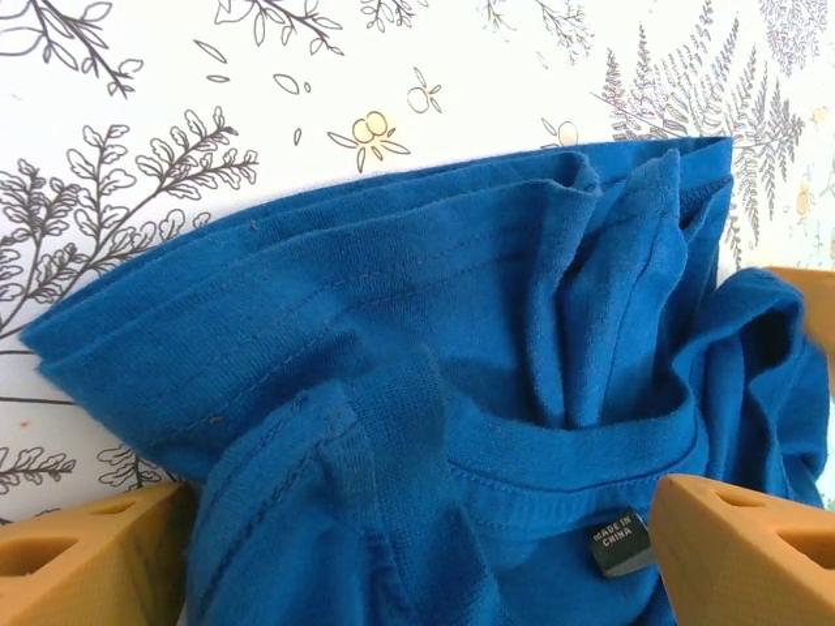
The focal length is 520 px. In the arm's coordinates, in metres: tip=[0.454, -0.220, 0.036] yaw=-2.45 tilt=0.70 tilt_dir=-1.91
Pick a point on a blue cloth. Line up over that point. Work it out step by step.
Blue cloth: at (415, 377)
Where the gripper would land: (422, 504)
Offset right in the image ≈ -0.001 m
Offset up in the image ≈ 0.024 m
Image right, in the arm's axes = (cos(yaw), sin(yaw)) = (cos(-2.45), sin(-2.45)) = (-0.770, -0.638)
Image up, in the arm's axes = (-sin(yaw), cos(yaw)) = (0.638, -0.770)
Move = offset right × image right + offset up × image up = -0.001 × (-0.770, -0.638) + 0.024 × (0.638, -0.770) = (0.016, -0.018) m
Goal = tip + move = (0.454, -0.220) + (0.016, -0.018) = (0.470, -0.238) m
Distance to move = √(0.016² + (-0.018)²) = 0.024 m
Lined up already (within 0.02 m)? 0.024 ≥ 0.02, so no
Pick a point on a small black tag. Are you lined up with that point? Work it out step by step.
Small black tag: at (621, 548)
Where the gripper would land: (422, 504)
Offset right in the image ≈ 0.060 m
Offset up in the image ≈ -0.029 m
Image right, in the arm's axes = (cos(yaw), sin(yaw)) = (cos(-2.45), sin(-2.45)) = (-0.770, -0.638)
Image up, in the arm's axes = (-sin(yaw), cos(yaw)) = (0.638, -0.770)
Move = offset right × image right + offset up × image up = 0.060 × (-0.770, -0.638) + (-0.029) × (0.638, -0.770) = (-0.065, -0.016) m
Goal = tip + move = (0.454, -0.220) + (-0.065, -0.016) = (0.389, -0.236) m
Distance to move = √((-0.065)² + (-0.016)²) = 0.067 m
Lined up (within 0.02 m)? 0.067 ≥ 0.02, so no
